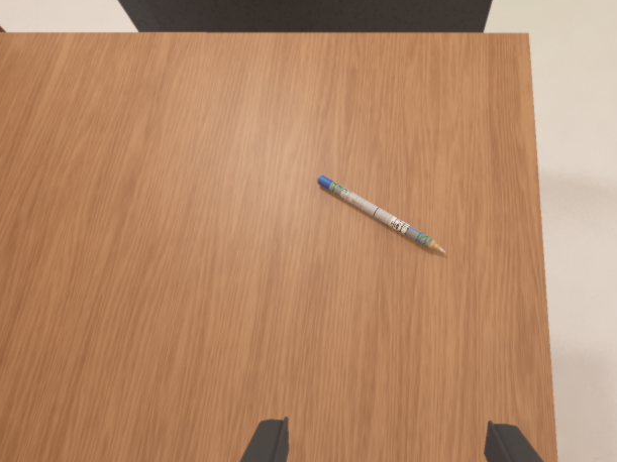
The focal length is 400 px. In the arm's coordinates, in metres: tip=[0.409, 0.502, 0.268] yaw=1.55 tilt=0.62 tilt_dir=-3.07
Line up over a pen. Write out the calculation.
Pen: pixel (379, 213)
Going straight down, the gripper lands at: (382, 410)
Offset right in the image ≈ -0.002 m
Offset up in the image ≈ 0.180 m
Image right, in the arm's axes = (cos(yaw), sin(yaw)) = (cos(1.55), sin(1.55)) = (0.021, 1.000)
Image up, in the arm's axes = (-sin(yaw), cos(yaw)) = (-1.000, 0.021)
Move = offset right · image right + offset up · image up = -0.002 · (0.021, 1.000) + 0.180 · (-1.000, 0.021) = (-0.180, 0.002) m
New position = tip + move = (0.409, 0.502) + (-0.180, 0.002) = (0.229, 0.504) m
Length of the move = √((-0.180)² + 0.002²) = 0.180 m
Lined up before moving (within 0.02 m)? 0.180 ≥ 0.02, so no
